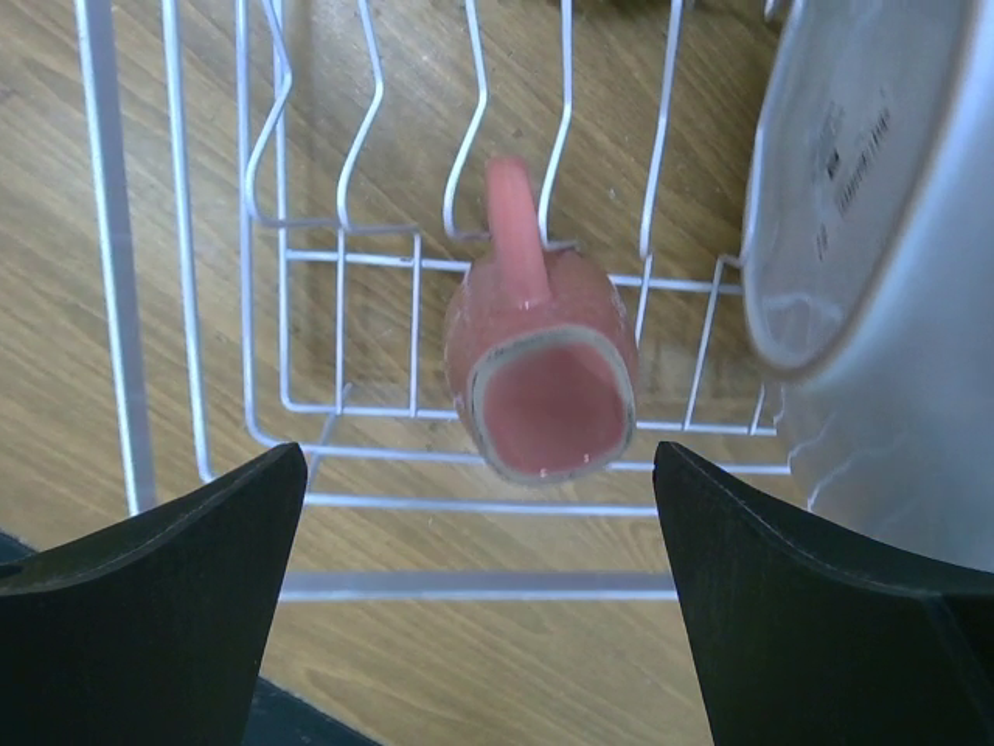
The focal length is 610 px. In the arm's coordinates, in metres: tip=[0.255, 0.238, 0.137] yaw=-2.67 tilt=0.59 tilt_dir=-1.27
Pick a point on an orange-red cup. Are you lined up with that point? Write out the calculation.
Orange-red cup: at (538, 373)
Going straight down, the gripper lands at: (473, 439)
Offset right in the image ≈ 0.018 m
Offset up in the image ≈ 0.017 m
Image right, in the arm's axes = (cos(yaw), sin(yaw)) = (cos(-2.67), sin(-2.67)) = (-0.891, -0.454)
Image up, in the arm's axes = (-sin(yaw), cos(yaw)) = (0.454, -0.891)
Move = offset right × image right + offset up × image up = 0.018 × (-0.891, -0.454) + 0.017 × (0.454, -0.891) = (-0.008, -0.023) m
New position = tip + move = (0.255, 0.238) + (-0.008, -0.023) = (0.247, 0.215) m
Length of the move = √((-0.008)² + (-0.023)²) = 0.024 m
Lined up (within 0.02 m)? 0.024 ≥ 0.02, so no
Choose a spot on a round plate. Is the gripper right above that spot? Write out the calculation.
Round plate: at (870, 171)
Going straight down, the gripper lands at: (473, 439)
Offset right in the image ≈ 0.081 m
Offset up in the image ≈ 0.066 m
Image right, in the arm's axes = (cos(yaw), sin(yaw)) = (cos(-2.67), sin(-2.67)) = (-0.891, -0.454)
Image up, in the arm's axes = (-sin(yaw), cos(yaw)) = (0.454, -0.891)
Move = offset right × image right + offset up × image up = 0.081 × (-0.891, -0.454) + 0.066 × (0.454, -0.891) = (-0.042, -0.096) m
New position = tip + move = (0.255, 0.238) + (-0.042, -0.096) = (0.213, 0.142) m
Length of the move = √((-0.042)² + (-0.096)²) = 0.105 m
Lined up (within 0.02 m)? 0.105 ≥ 0.02, so no
